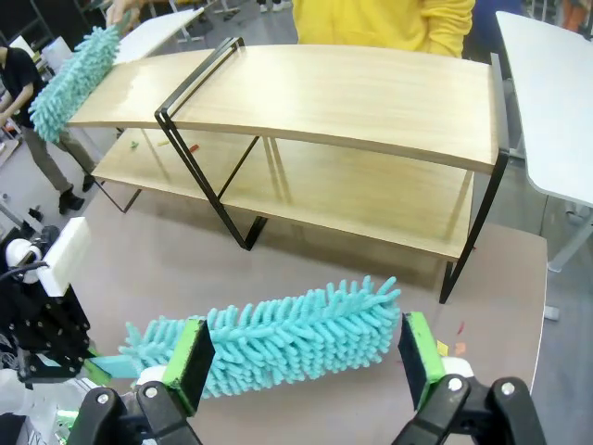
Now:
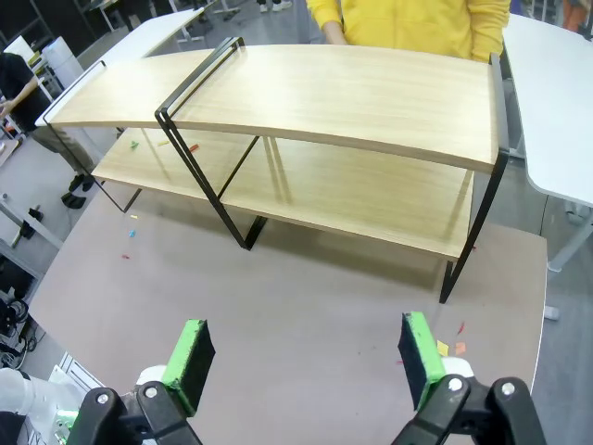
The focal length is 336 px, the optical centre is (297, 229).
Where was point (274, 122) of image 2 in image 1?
[273, 123]
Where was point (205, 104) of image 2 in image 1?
[204, 104]
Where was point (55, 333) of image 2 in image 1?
hidden
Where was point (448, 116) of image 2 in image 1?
[448, 116]
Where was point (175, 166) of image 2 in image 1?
[175, 166]
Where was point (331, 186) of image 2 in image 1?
[330, 187]
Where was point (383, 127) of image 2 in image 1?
[382, 127]
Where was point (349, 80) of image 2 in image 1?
[348, 80]
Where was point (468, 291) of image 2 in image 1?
[468, 291]
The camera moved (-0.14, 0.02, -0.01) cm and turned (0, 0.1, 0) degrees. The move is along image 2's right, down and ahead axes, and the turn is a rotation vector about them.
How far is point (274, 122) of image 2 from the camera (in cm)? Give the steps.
Match in image 1: (273, 123)
Lens distortion: small
Corrected for the turn = (273, 123) rotated by (0, -0.1, 0) degrees = (272, 123)
Parallax in x = 272 - 274 = -2 px, too small to triangulate
Depth by eye ≈ 36.1 cm
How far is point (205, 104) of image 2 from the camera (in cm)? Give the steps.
Match in image 1: (204, 104)
Lens distortion: too large to triangulate
Depth by eye ≈ 41.8 cm
